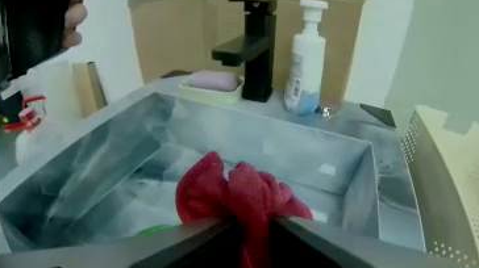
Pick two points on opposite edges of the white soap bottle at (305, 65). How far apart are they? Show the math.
Physical span ≈ 16.7 cm
Edges: (300, 115), (313, 0)
Span in pixels = √((313 − 300)² + (115 − 0)²) = 116 px
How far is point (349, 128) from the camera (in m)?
0.296
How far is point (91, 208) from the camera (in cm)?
27.2
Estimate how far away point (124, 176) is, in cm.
34.2
